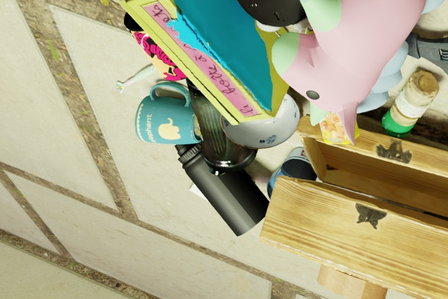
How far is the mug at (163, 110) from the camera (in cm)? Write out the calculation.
Edges: (134, 117), (195, 117)
Real span across the view ≈ 10.3 cm
Apparent span = 195 - 134 = 61 px
Focal length ≈ 580 px
Distance from the camera = focal length · real span / apparent span = 580 · 10.3 / 61 = 97.9 cm
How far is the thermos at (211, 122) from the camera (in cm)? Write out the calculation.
Edges: (186, 80), (257, 153)
Real span across the view ≈ 16.2 cm
Apparent span = √((257 - 186)² + (153 - 80)²) = 102 px
Distance from the camera = focal length · real span / apparent span = 580 · 16.2 / 102 = 92.1 cm
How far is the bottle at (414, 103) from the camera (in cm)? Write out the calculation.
Edges: (432, 73), (388, 134)
Real span across the view ≈ 9.7 cm
Apparent span = √((432 - 388)² + (134 - 73)²) = 75 px
Distance from the camera = focal length · real span / apparent span = 580 · 9.7 / 75 = 75.0 cm
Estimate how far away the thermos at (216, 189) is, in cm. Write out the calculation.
Edges: (177, 145), (248, 231)
Real span across the view ≈ 20.3 cm
Apparent span = √((248 - 177)² + (231 - 145)²) = 112 px
Distance from the camera = focal length · real span / apparent span = 580 · 20.3 / 112 = 105.1 cm
